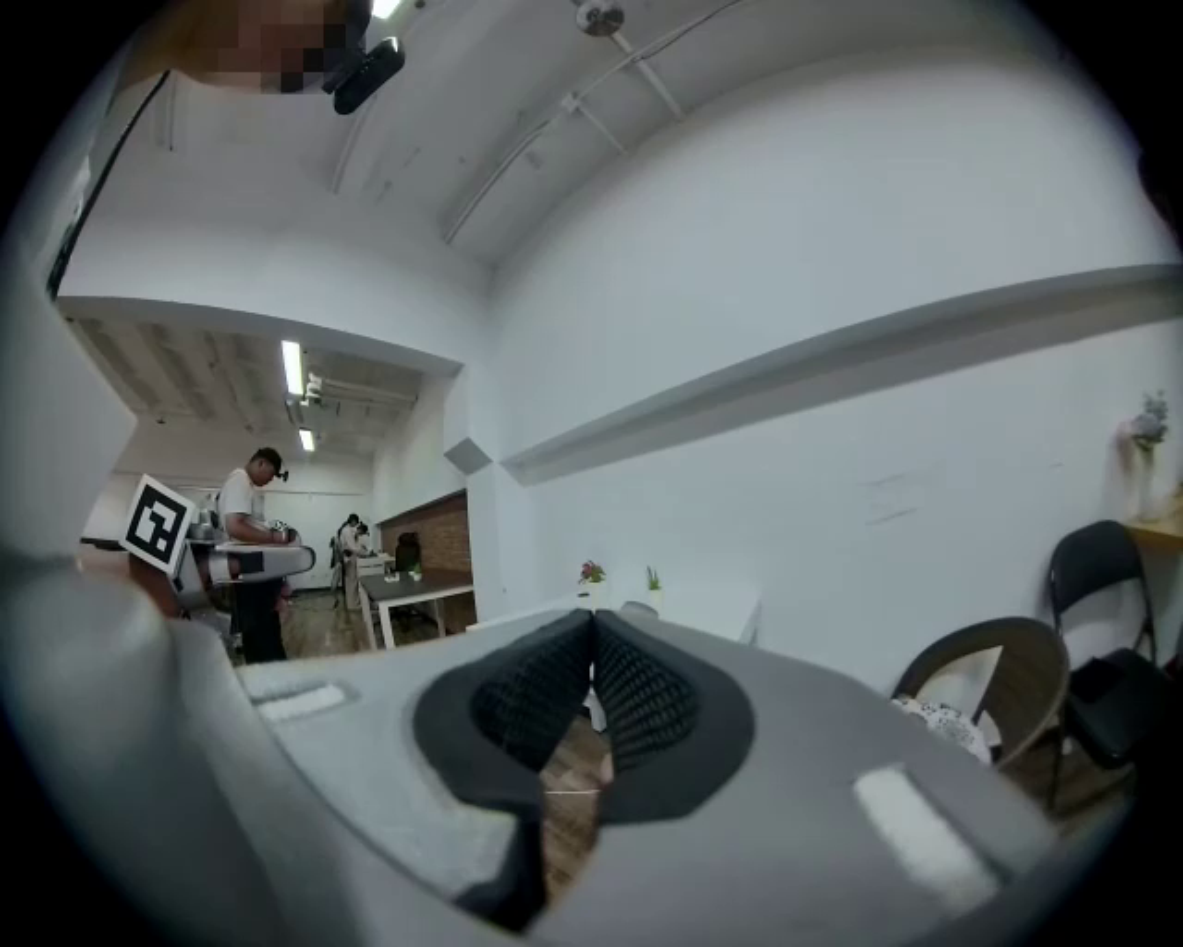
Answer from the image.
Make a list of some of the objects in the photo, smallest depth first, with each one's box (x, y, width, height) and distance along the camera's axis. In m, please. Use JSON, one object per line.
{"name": "white desk", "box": [468, 581, 294, 65], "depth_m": 0.752}
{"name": "flower vase", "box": [584, 581, 24, 29], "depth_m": 1.143}
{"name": "small green potted plant", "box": [579, 560, 29, 49], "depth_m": 1.157}
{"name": "white desk", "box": [359, 573, 114, 76], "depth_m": 1.530}

